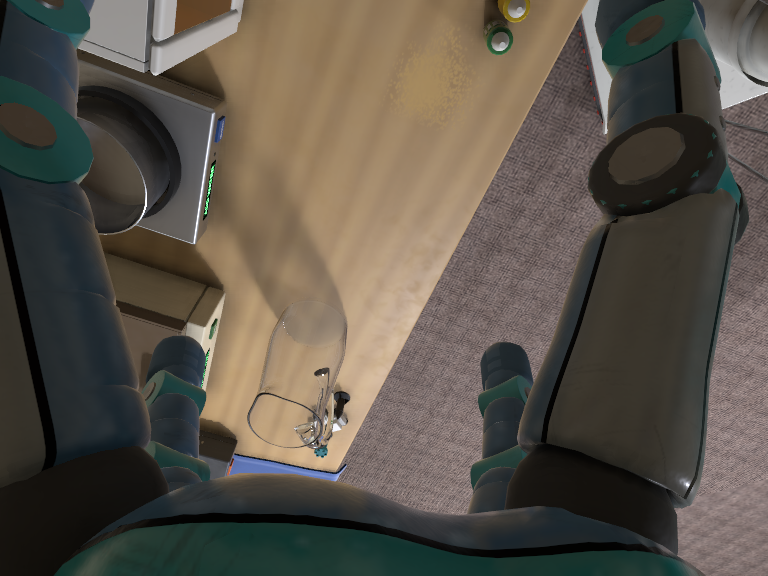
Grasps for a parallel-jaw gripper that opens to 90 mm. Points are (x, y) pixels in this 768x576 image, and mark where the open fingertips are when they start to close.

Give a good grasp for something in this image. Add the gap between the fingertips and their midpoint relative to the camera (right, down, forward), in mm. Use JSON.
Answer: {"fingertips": [[478, 53], [518, 23]], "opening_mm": 48, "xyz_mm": [120, -261, 519]}

